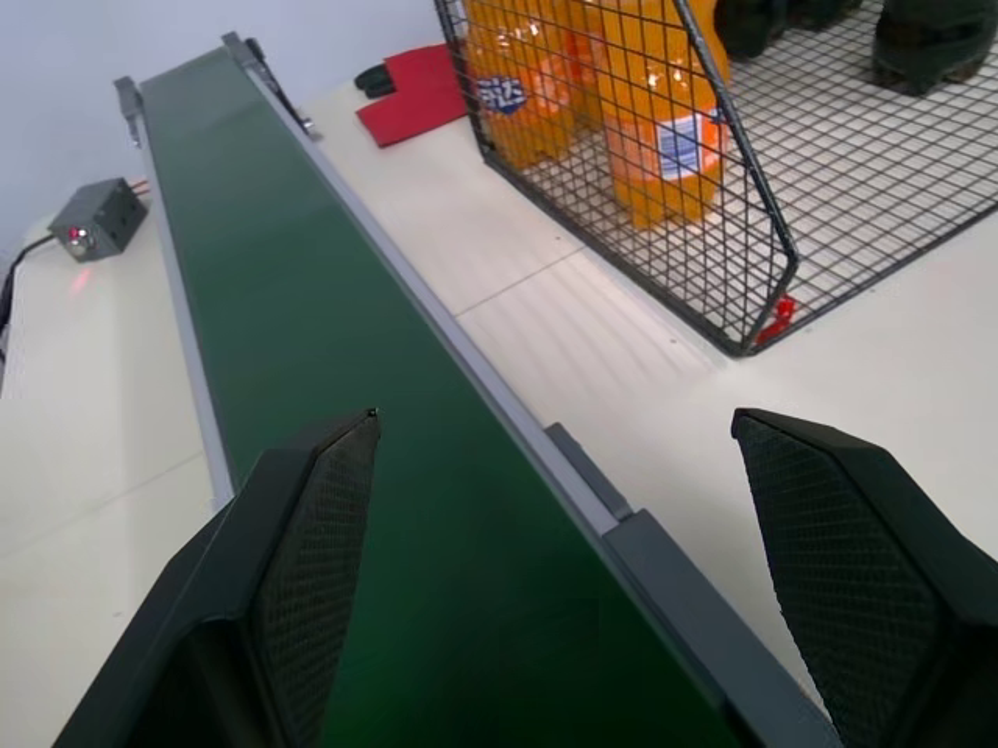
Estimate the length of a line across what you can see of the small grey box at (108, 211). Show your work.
Real size ≈ 7.4 cm
Endpoints: (68, 252), (131, 189)
Size in pixels = √((131 − 68)² + (252 − 189)²) = 89 px
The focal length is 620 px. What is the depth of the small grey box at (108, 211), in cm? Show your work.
Depth = focal length × real size / size in pixels = 620 × 7.4 / 89 = 51.6 cm
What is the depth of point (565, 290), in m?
0.322
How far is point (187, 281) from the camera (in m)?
0.260
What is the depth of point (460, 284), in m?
0.349
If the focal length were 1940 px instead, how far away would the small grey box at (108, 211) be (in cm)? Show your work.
Depth = focal length × real size / size in pixels = 1940 × 7.4 / 89 = 161.3 cm
